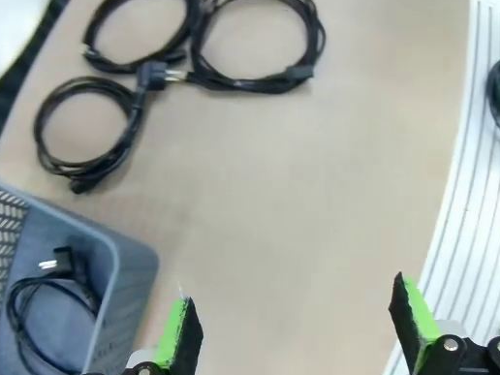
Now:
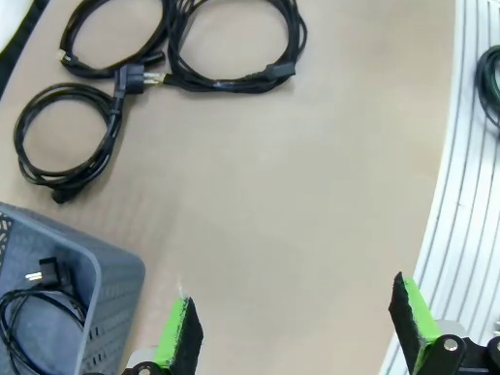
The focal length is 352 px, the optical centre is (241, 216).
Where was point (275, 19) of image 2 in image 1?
[295, 23]
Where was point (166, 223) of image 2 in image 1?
[182, 216]
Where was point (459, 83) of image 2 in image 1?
[471, 92]
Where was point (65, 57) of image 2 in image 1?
[88, 51]
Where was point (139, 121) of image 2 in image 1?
[159, 116]
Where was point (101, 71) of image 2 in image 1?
[123, 66]
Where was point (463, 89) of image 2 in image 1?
[474, 98]
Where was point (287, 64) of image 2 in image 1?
[305, 66]
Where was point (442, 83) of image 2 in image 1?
[454, 91]
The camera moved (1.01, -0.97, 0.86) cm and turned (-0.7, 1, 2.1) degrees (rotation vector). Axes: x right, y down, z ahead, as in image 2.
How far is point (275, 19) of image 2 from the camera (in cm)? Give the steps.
Match in image 1: (295, 23)
Lens distortion: too large to triangulate
Depth by eye ≈ 38.9 cm
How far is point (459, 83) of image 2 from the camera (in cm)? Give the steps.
Match in image 1: (471, 92)
Lens distortion: too large to triangulate
Depth by eye ≈ 48.8 cm
